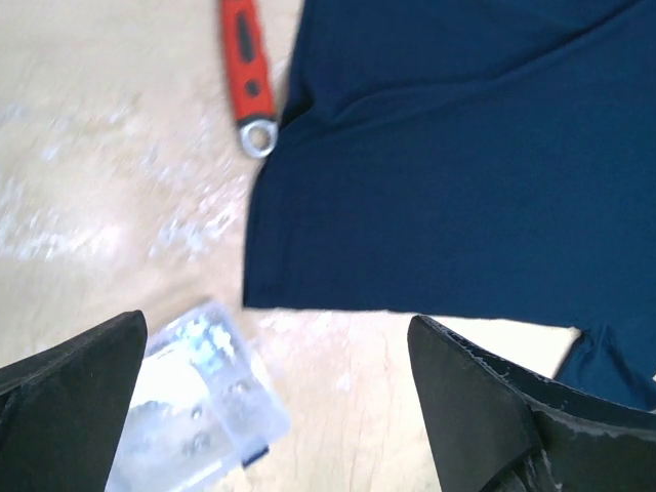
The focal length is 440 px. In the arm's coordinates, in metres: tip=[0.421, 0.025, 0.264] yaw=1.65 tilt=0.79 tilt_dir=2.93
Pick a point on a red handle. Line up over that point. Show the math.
Red handle: at (242, 33)
Going straight down, the gripper lands at: (207, 249)
Offset right in the picture: about 0.026 m
Offset up in the picture: about 0.178 m
Picture right, in the arm's axes = (cos(yaw), sin(yaw)) = (cos(1.65), sin(1.65)) = (-0.079, 0.997)
Picture up, in the arm's axes = (-sin(yaw), cos(yaw)) = (-0.997, -0.079)
Move = offset right * picture right + offset up * picture up = 0.026 * (-0.079, 0.997) + 0.178 * (-0.997, -0.079) = (-0.180, 0.012) m
New position = tip + move = (0.421, 0.025) + (-0.180, 0.012) = (0.241, 0.037) m
Length of the move = sqrt((-0.180)^2 + 0.012^2) = 0.180 m
Already lined up (within 0.02 m)? 0.180 >= 0.02, so no
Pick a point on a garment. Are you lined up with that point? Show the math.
Garment: at (489, 183)
Going straight down, the gripper lands at: (207, 249)
Offset right in the picture: about 0.289 m
Offset up in the picture: about 0.065 m
Picture right, in the arm's axes = (cos(yaw), sin(yaw)) = (cos(1.65), sin(1.65)) = (-0.079, 0.997)
Picture up, in the arm's axes = (-sin(yaw), cos(yaw)) = (-0.997, -0.079)
Move = offset right * picture right + offset up * picture up = 0.289 * (-0.079, 0.997) + 0.065 * (-0.997, -0.079) = (-0.088, 0.283) m
New position = tip + move = (0.421, 0.025) + (-0.088, 0.283) = (0.333, 0.308) m
Length of the move = sqrt((-0.088)^2 + 0.283^2) = 0.296 m
Lined up (within 0.02 m)? 0.296 >= 0.02, so no
